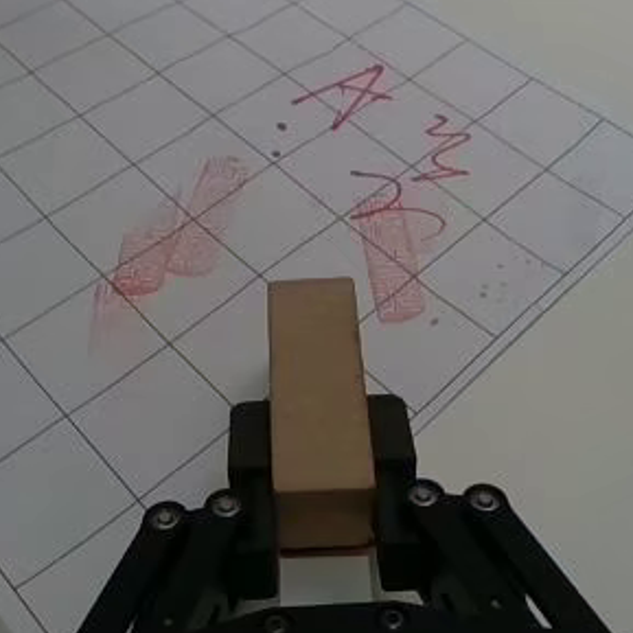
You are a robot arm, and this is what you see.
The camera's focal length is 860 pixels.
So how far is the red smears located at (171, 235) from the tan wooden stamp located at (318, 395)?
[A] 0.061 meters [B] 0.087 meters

[B] 0.087 meters

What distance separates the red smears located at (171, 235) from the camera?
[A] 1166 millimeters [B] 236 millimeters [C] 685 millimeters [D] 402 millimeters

[B] 236 millimeters

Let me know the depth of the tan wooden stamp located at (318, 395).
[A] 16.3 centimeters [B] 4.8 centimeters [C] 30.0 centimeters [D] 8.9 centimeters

[A] 16.3 centimeters

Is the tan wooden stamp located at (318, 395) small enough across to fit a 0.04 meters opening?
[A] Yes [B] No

[A] Yes

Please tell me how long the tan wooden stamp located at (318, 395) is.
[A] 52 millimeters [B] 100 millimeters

[A] 52 millimeters

